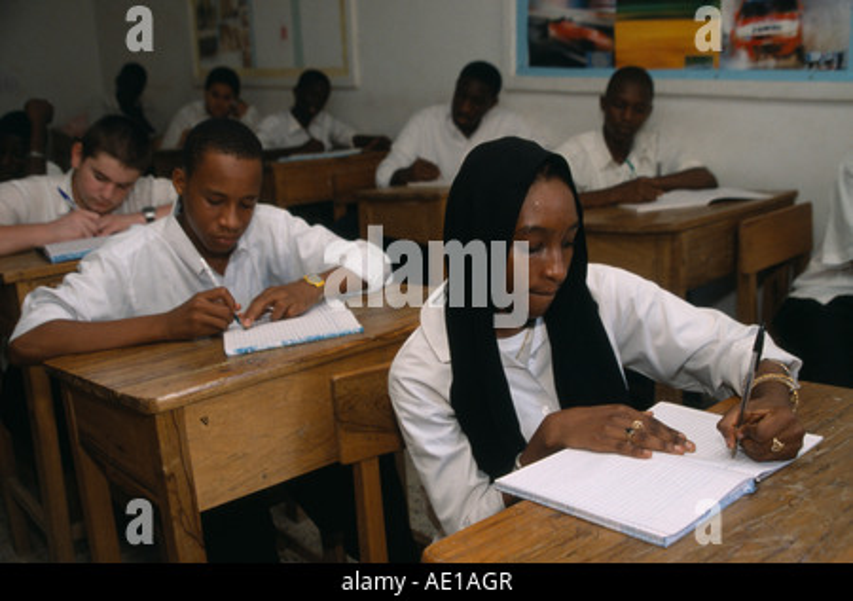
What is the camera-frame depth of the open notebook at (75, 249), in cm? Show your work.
Edges: (41, 250), (107, 239)
Actual size parallel to the image plane ≈ 18.4 cm
Size in pixels = √((107 − 41)² + (250 − 239)²) = 67 px
Focal length ≈ 870 px
Distance = focal length × actual size ÷ size in pixels = 870 × 18.4 ÷ 67 = 238.9 cm
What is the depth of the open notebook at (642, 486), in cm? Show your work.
Edges: (495, 484), (790, 462)
Actual size parallel to the image plane ≈ 35.6 cm
Size in pixels = √((790 − 495)² + (484 − 462)²) = 296 px
Distance = focal length × actual size ÷ size in pixels = 870 × 35.6 ÷ 296 = 104.6 cm
